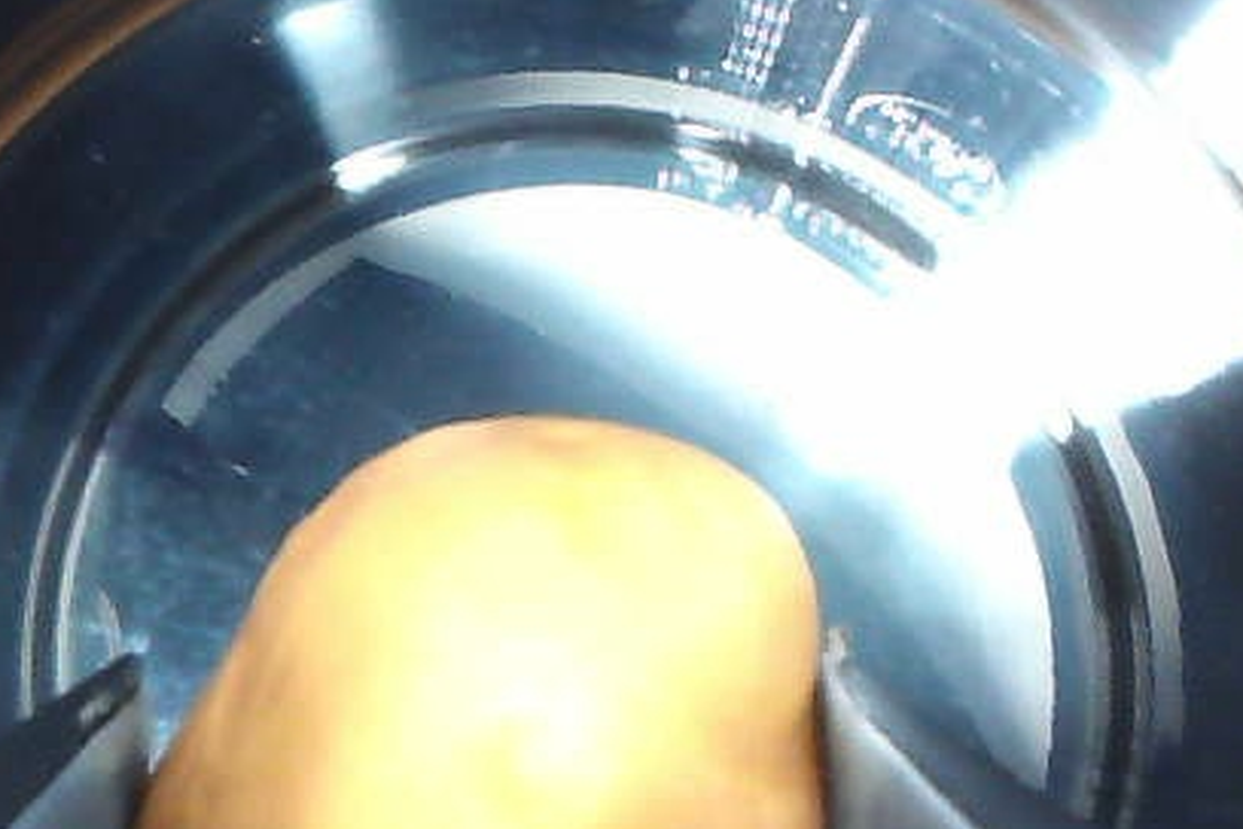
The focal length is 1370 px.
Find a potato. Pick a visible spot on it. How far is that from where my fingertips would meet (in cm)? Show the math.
Where the fingertips would meet: pixel (474, 693), depth: about 13.4 cm
Potato: pixel (488, 790), depth: about 10.2 cm
Forward = object depth - fingertip depth = 10.2 - 13.4 = -3.2 cm
Right of the fingertips: about 0.1 cm
Down from the fingertips: about 0.1 cm
Distance = sqrt(forward^2 + right^2 + down^2) = sqrt((-3.2)^2 + 0.1^2 + 0.1^2) = 3.2 cm
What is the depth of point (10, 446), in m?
0.171
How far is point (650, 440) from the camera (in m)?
0.126
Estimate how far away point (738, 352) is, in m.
0.180
